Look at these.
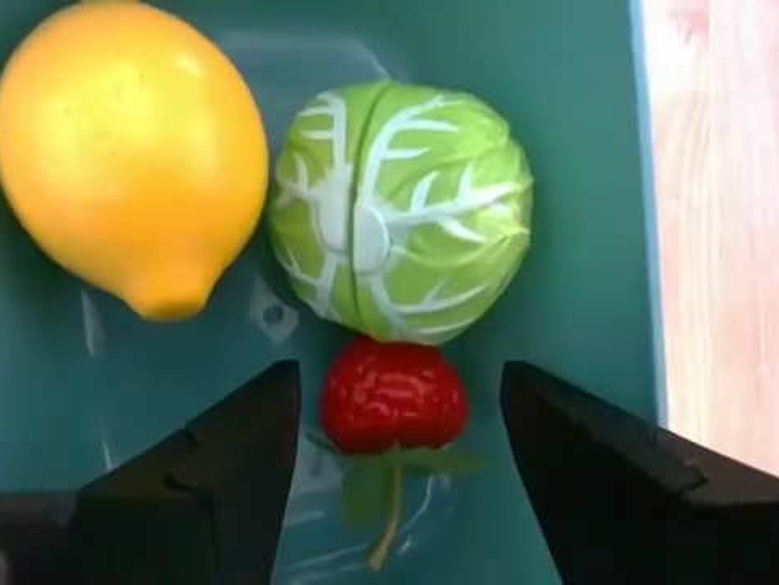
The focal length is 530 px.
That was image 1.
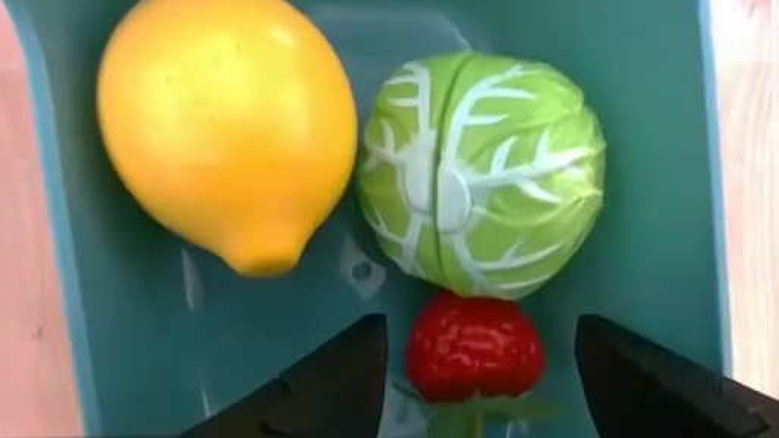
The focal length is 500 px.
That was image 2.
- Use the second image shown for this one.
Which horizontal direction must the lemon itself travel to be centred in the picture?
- Right.
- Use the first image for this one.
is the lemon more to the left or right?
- Left.
